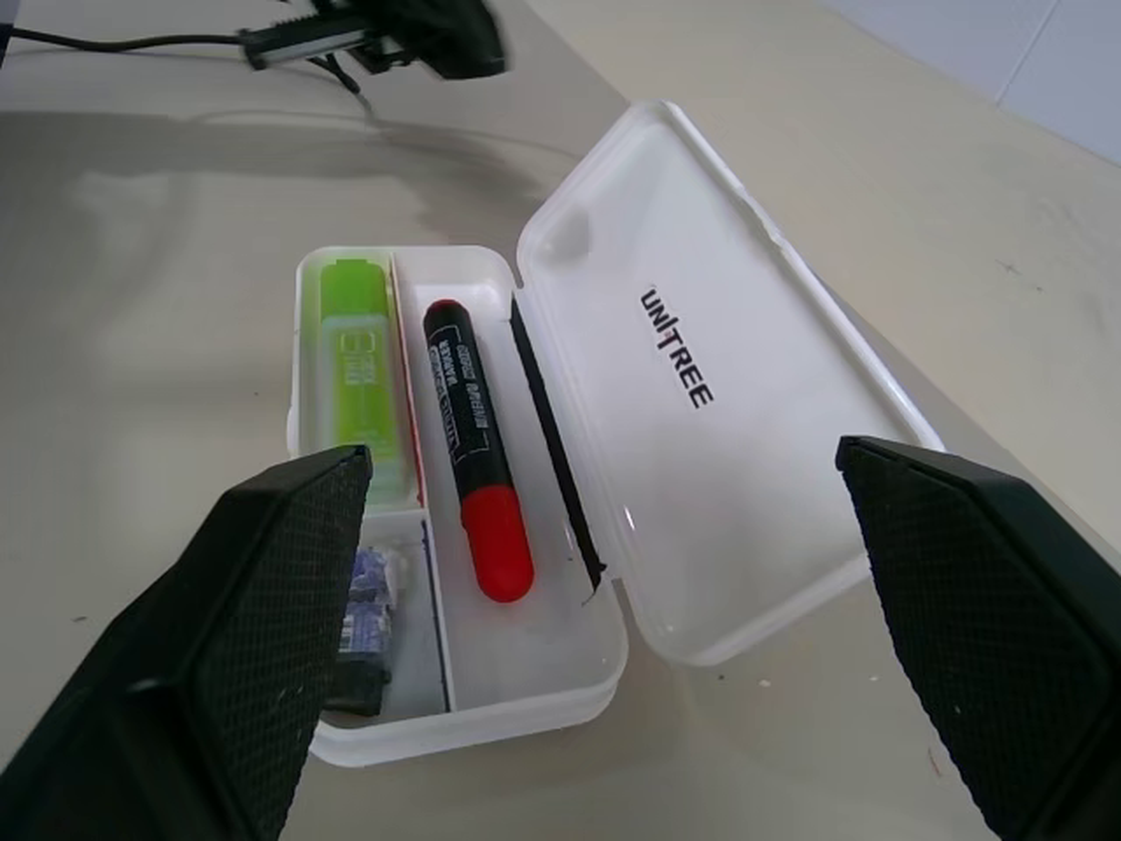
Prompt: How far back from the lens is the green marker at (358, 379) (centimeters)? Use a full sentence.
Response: The distance from the camera to the green marker at (358, 379) is 24 centimeters.

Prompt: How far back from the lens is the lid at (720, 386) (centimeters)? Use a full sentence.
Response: The distance from the camera to the lid at (720, 386) is 19 centimeters.

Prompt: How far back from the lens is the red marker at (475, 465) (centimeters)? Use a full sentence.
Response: The distance from the camera to the red marker at (475, 465) is 23 centimeters.

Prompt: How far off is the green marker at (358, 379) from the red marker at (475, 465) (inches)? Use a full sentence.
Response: The straight-line distance between the red marker at (475, 465) and the green marker at (358, 379) is 2 inches.

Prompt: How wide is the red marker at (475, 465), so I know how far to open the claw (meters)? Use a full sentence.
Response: Measured across, the red marker at (475, 465) comes to 0.02 meters.

